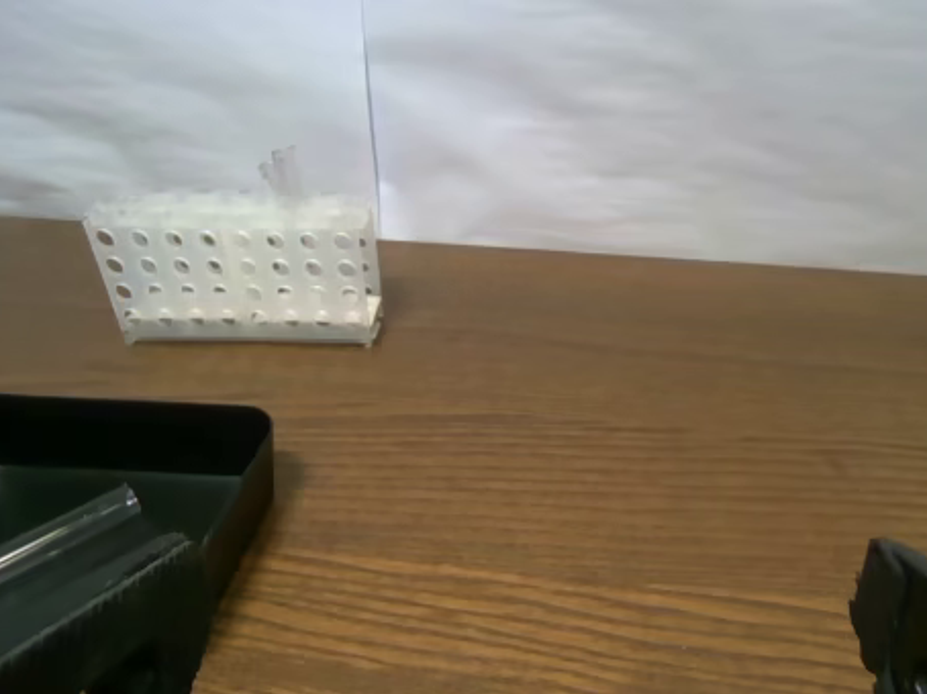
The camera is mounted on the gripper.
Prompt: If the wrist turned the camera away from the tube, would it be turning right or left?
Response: right

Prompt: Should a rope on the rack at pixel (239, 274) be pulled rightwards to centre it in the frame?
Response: yes

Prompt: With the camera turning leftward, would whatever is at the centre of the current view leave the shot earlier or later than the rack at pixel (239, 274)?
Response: earlier

